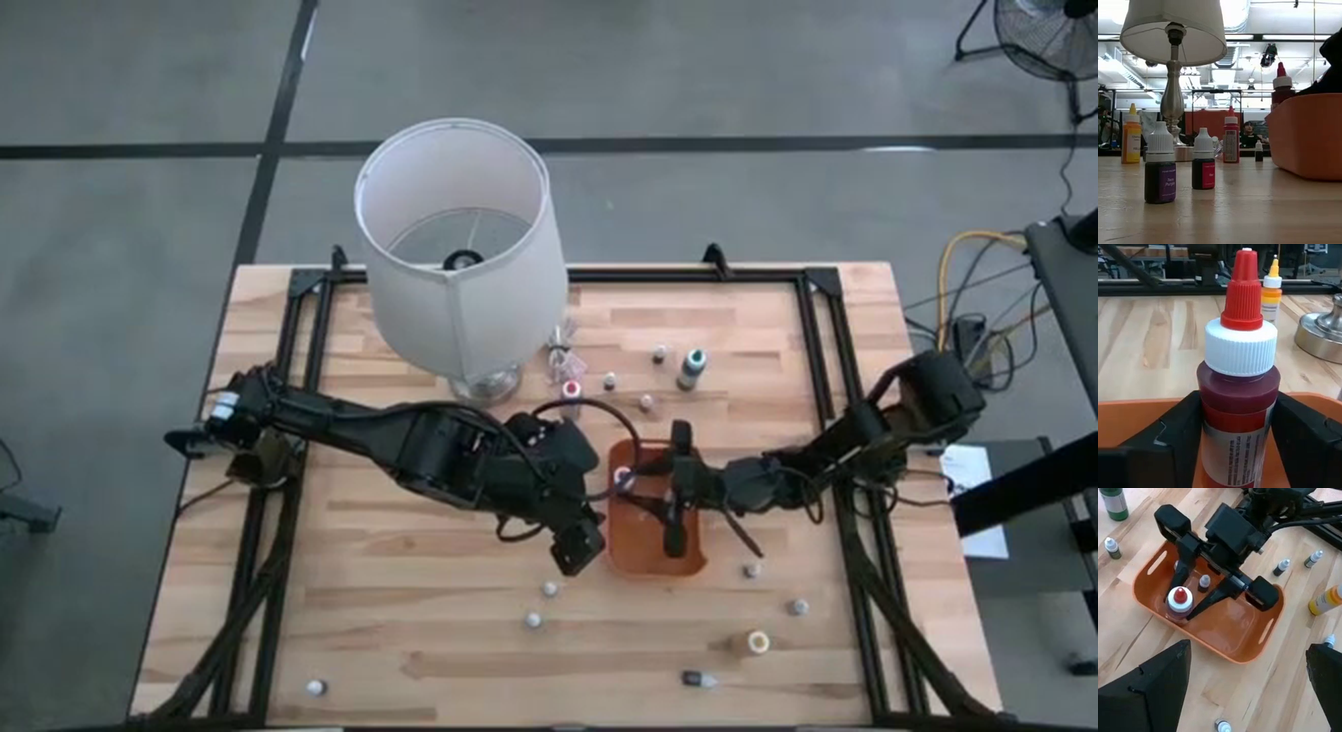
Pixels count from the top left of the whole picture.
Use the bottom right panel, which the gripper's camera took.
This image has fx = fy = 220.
Operator: Quick one: fingertip distance to the yellow bottle @ (1331,599) (m)? Round it.
Robot: 0.32
